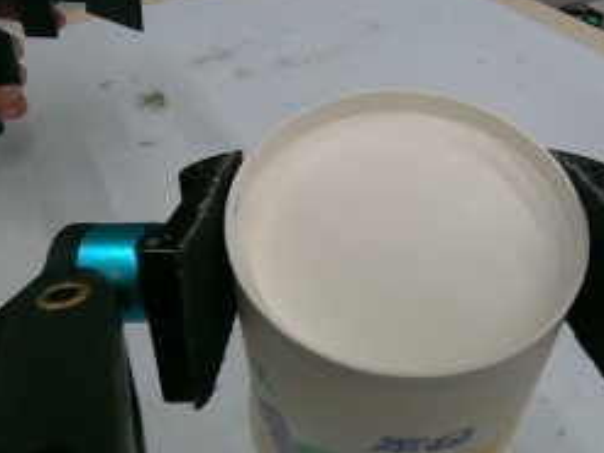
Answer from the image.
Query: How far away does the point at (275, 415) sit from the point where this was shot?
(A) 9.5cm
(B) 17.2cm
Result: (A)
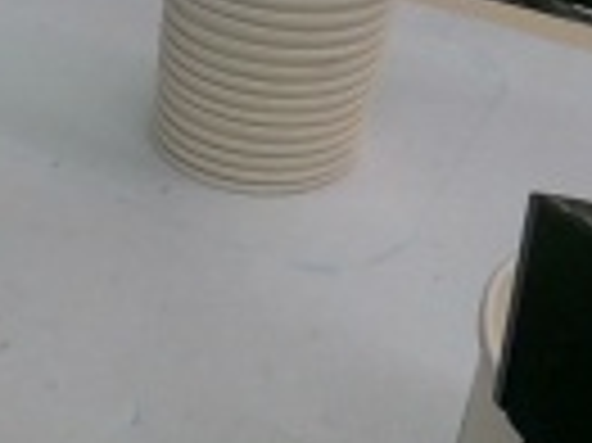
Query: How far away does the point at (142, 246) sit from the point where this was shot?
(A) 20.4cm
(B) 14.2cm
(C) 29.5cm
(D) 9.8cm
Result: (C)
